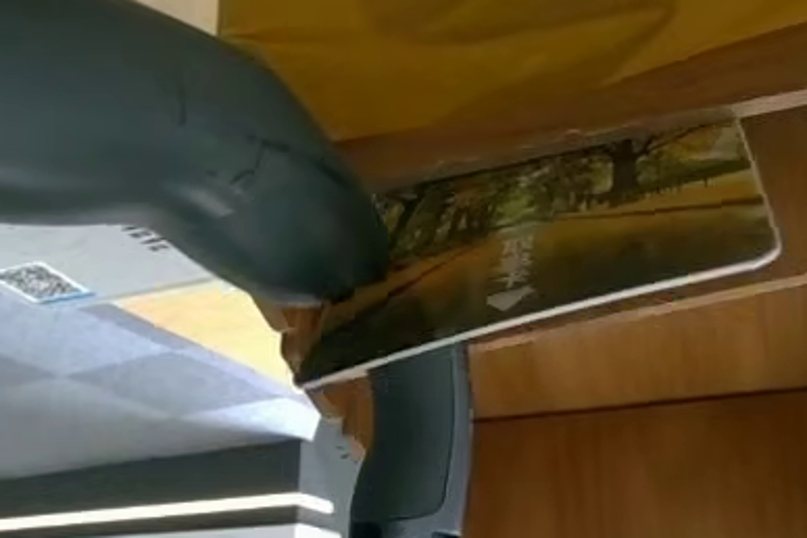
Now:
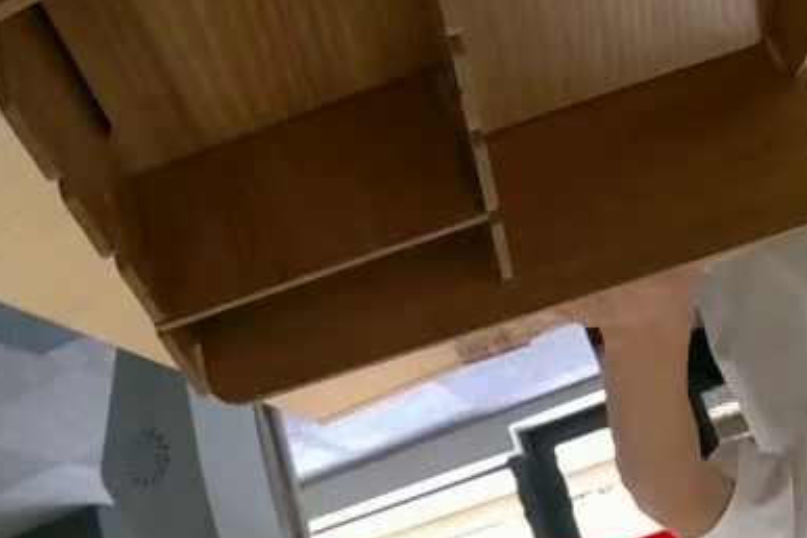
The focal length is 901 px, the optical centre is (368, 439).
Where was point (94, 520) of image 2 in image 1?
[297, 452]
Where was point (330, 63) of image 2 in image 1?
[722, 363]
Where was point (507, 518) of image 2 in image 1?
out of view
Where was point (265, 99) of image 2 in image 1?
[631, 379]
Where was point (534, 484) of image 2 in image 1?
hidden
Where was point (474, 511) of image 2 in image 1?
hidden
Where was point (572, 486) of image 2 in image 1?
hidden
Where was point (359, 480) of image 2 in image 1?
hidden
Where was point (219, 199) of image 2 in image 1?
[548, 473]
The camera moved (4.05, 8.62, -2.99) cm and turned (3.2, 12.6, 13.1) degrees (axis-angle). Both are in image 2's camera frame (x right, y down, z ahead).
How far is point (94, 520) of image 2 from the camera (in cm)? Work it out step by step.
In image 1: (297, 452)
Lens distortion: small
Corrected for the turn = (297, 452) rotated by (-3.2, -12.6, -13.1) degrees = (103, 544)
Disparity in y = 544 - 520 = 24 px
Pixels from centre = 544 - 439 = 105 px
Depth = (focal length × move down - pixels from centre × move ahead) / disparity = (901 × 8.62 - 105 × (-2.99)) / 24 = (7766.62 - (-313.95)) / 24 = 8080.57 / 24 = 336.7 cm
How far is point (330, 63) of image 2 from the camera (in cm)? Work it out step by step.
In image 1: (722, 363)
Lens distortion: small
Corrected for the turn = (722, 363) rotated by (-3.2, -12.6, -13.1) degrees = (490, 364)
Disparity in y = 364 - 63 = 301 px
Pixels from centre = 364 - 439 = -75 px
Depth = (focal length × move down - pixels from centre × move ahead) / disparity = (901 × 8.62 - (-75) × (-2.99)) / 301 = (7766.62 - 224.25) / 301 = 7542.37 / 301 = 25.1 cm
